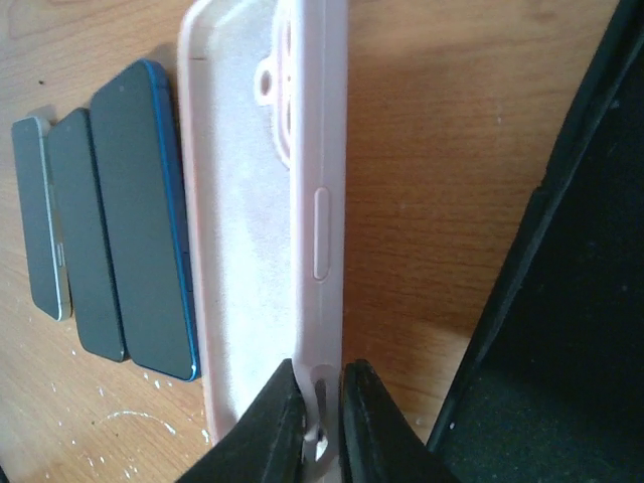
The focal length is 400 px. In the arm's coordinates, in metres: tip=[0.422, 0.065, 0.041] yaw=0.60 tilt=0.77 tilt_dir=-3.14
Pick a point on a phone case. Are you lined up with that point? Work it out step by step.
Phone case: pixel (263, 62)
Spot straight below the gripper: (389, 341)
Error right in the picture: about -0.032 m
Error up in the picture: about 0.084 m
Picture right, in the arm's axes = (cos(yaw), sin(yaw)) = (cos(0.60), sin(0.60)) = (0.825, 0.565)
Picture up, in the arm's axes = (-sin(yaw), cos(yaw)) = (-0.565, 0.825)
Move = error right * picture right + error up * picture up = -0.032 * (0.825, 0.565) + 0.084 * (-0.565, 0.825) = (-0.074, 0.051) m
New position = tip + move = (0.422, 0.065) + (-0.074, 0.051) = (0.348, 0.116) m
Length of the move = sqrt((-0.074)^2 + 0.051^2) = 0.090 m
Lined up (within 0.02 m)? 0.090 >= 0.02, so no
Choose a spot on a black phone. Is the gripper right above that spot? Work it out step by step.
Black phone: pixel (72, 161)
Spot straight below the gripper: (389, 341)
Error right in the picture: about -0.204 m
Error up in the picture: about 0.070 m
Picture right, in the arm's axes = (cos(yaw), sin(yaw)) = (cos(0.60), sin(0.60)) = (0.825, 0.565)
Picture up, in the arm's axes = (-sin(yaw), cos(yaw)) = (-0.565, 0.825)
Move = error right * picture right + error up * picture up = -0.204 * (0.825, 0.565) + 0.070 * (-0.565, 0.825) = (-0.208, -0.058) m
New position = tip + move = (0.422, 0.065) + (-0.208, -0.058) = (0.214, 0.007) m
Length of the move = sqrt((-0.208)^2 + (-0.058)^2) = 0.216 m
Lined up (within 0.02 m)? 0.216 >= 0.02, so no
